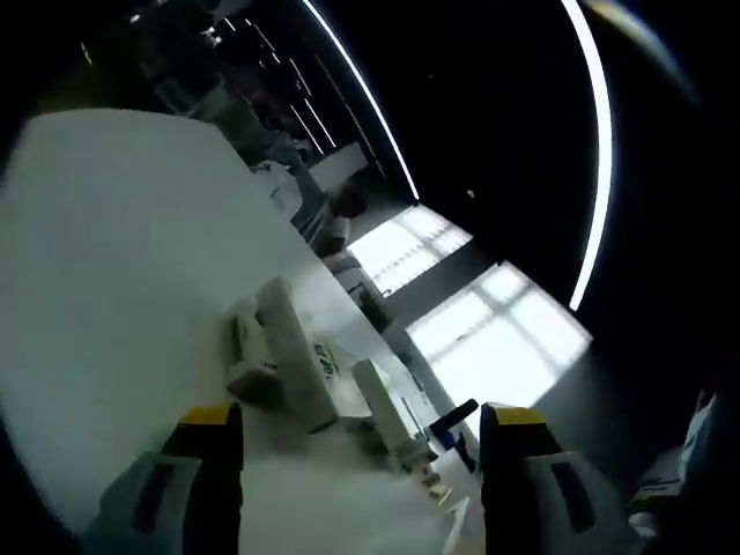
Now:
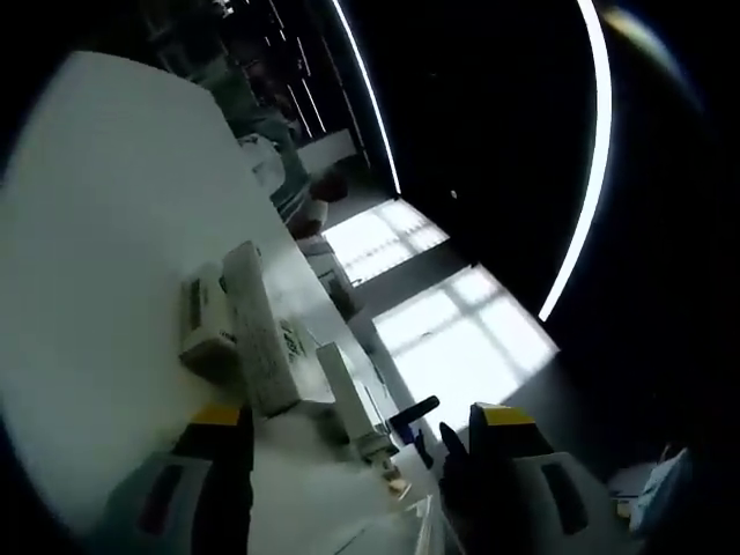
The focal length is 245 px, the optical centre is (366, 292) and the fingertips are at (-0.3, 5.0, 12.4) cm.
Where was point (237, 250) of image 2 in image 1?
[269, 285]
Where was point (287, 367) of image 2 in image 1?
[324, 387]
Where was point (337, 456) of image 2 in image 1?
[376, 465]
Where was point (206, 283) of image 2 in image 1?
[243, 320]
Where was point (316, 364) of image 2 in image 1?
[351, 381]
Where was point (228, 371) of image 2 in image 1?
[273, 398]
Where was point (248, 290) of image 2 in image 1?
[282, 324]
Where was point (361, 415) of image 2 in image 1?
[398, 425]
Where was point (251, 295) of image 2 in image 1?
[286, 328]
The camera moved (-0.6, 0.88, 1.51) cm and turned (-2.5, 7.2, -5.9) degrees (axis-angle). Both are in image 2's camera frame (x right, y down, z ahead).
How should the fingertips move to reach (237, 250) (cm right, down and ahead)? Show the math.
In image 1: (269, 285)
Lens distortion: too large to triangulate
Depth by eye ≈ 16.1 cm
Right of the camera ≈ -9.5 cm
Down from the camera ≈ -3.1 cm
Offset = (right, down, depth) − fingertips = (-9.5, -3.1, 16.1) − (-0.3, 5.0, 12.4) = (-9.2, -8.1, 3.7) cm
If I closed now, would that point be between the fingertips? no
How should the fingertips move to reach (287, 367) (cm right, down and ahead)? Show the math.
In image 1: (324, 387)
Lens distortion: small
Corrected for the turn = (324, 387) rotated by (2.5, -7.2, 5.9) degrees = (283, 371)
Parallax in x = 283 − 287 = -4 px, too small to triangulate
Depth by eye ≈ 12.3 cm
Right of the camera ≈ -4.3 cm
Down from the camera ≈ 4.0 cm
Offset = (right, down, depth) − fingertips = (-4.3, 4.0, 12.3) − (-0.3, 5.0, 12.4) = (-4.0, -1.0, -0.1) cm
If I closed now, would that point be between the fingertips? maybe
